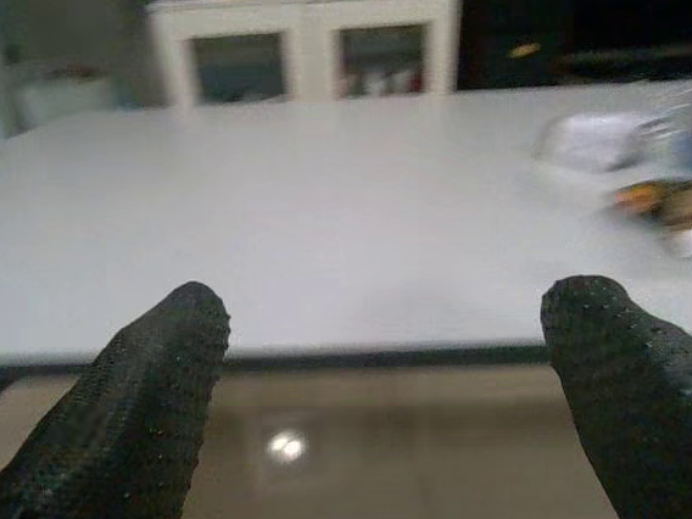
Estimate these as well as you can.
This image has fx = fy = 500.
> Report the depth value at the point at x=130, y=377.
6.6 centimeters.
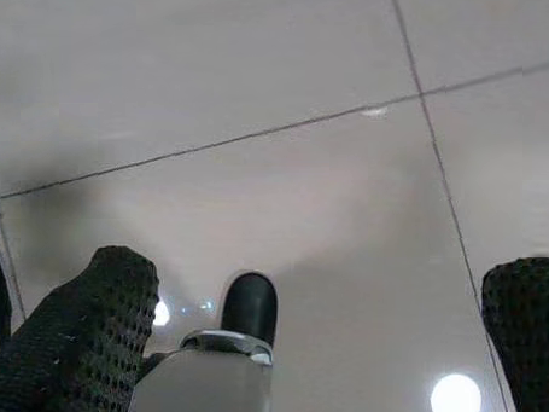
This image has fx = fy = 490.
> Report the depth value at the point at x=424, y=190.
61.0 centimeters.
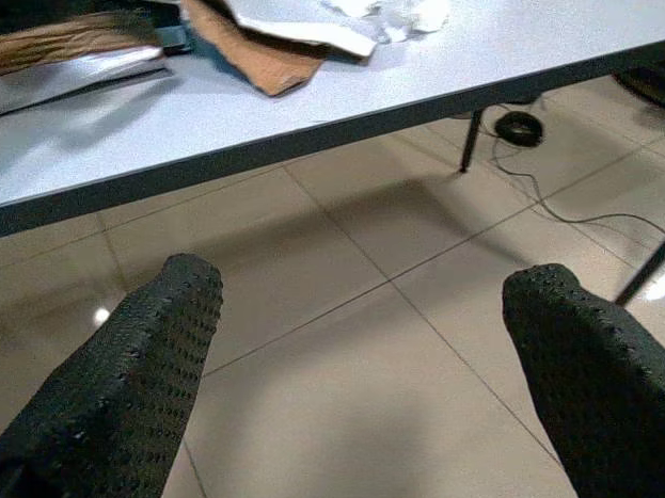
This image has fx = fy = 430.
> Report the depth value at the point at x=553, y=391.
8.0 centimeters.
